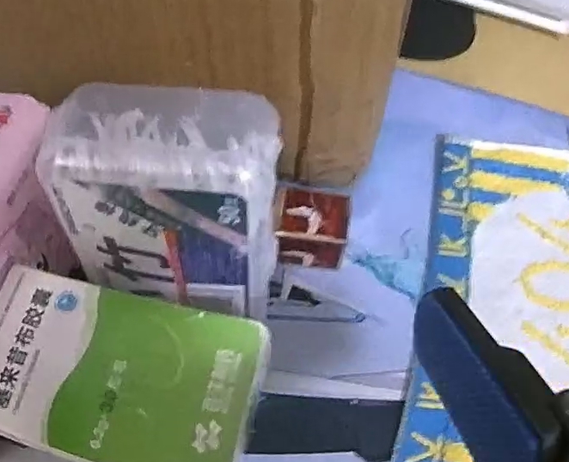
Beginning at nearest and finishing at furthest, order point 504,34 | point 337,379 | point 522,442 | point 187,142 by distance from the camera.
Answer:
1. point 522,442
2. point 187,142
3. point 337,379
4. point 504,34

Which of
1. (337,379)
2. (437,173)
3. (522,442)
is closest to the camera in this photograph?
(522,442)

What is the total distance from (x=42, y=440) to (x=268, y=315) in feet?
0.300

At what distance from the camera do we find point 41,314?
13.0 cm

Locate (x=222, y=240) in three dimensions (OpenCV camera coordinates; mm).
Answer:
(-15, 2, 128)

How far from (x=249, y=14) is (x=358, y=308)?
10.7 cm

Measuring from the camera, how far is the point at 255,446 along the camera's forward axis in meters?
0.161

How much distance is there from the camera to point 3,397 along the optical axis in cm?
11.7

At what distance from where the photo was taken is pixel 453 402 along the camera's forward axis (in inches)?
3.76

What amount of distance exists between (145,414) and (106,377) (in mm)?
14

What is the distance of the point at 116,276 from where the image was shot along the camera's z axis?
0.147 metres

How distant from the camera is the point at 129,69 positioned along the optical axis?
0.174m

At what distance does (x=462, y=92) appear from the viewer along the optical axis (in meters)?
0.252

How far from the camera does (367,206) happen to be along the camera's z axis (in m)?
0.212

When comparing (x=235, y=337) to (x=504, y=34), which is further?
(x=504, y=34)

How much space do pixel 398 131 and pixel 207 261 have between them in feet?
0.436

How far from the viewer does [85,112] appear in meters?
0.117

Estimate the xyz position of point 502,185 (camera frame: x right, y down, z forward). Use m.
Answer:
(0.095, -0.017, 0.217)

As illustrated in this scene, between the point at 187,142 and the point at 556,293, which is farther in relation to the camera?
the point at 556,293

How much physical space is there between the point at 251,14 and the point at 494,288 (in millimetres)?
133

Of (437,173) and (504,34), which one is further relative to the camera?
(504,34)

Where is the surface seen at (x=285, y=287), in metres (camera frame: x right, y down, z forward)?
(0.001, 0.020, 0.192)

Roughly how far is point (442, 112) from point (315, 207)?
10.0 cm
